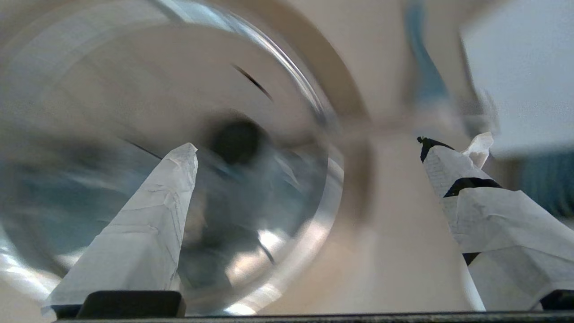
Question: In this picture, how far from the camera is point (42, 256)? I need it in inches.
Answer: 7.1 inches

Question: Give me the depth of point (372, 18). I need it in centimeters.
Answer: 27.6 centimeters

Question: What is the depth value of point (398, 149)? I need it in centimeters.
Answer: 27.0 centimeters

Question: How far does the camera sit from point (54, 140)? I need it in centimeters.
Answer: 19.0 centimeters

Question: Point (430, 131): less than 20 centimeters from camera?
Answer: Nope

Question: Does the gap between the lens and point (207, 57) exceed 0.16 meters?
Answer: Yep

